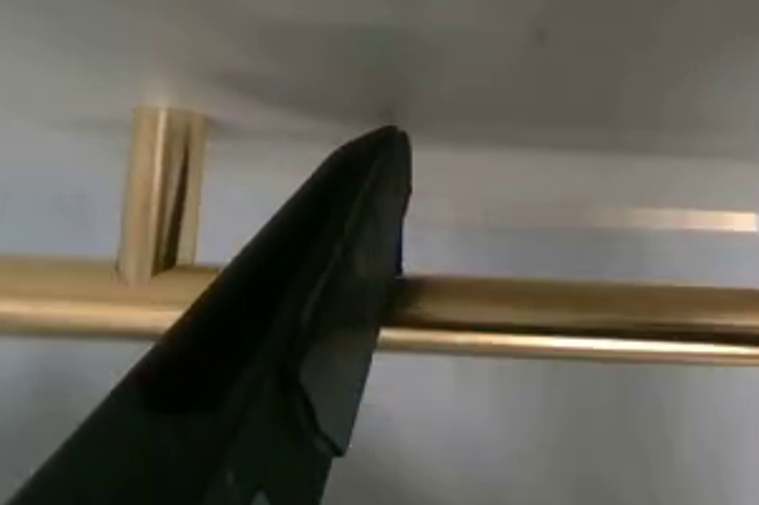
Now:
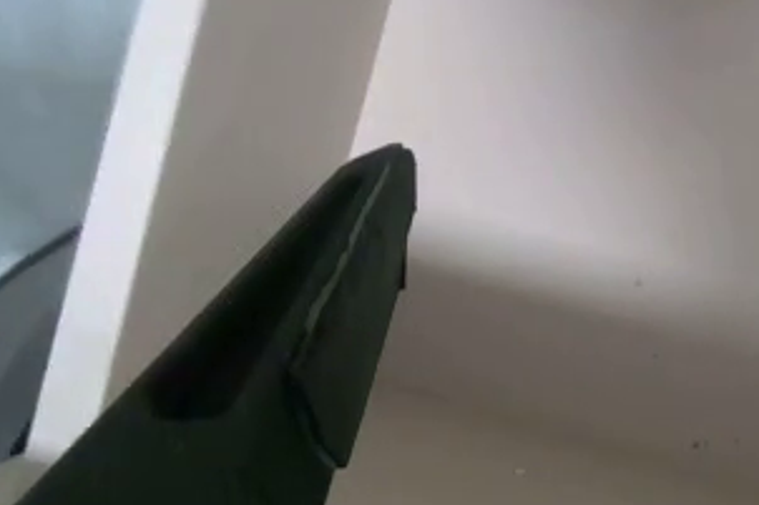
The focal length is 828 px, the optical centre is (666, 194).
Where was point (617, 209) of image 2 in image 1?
out of view
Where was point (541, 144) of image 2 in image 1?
out of view
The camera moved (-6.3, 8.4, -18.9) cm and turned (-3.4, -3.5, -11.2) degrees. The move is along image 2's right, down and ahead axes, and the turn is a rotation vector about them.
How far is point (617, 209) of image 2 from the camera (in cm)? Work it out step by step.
In image 1: out of view, so can't triangulate
Depth ≈ 36.4 cm
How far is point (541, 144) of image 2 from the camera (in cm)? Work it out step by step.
In image 1: out of view, so can't triangulate
Depth ≈ 36.4 cm
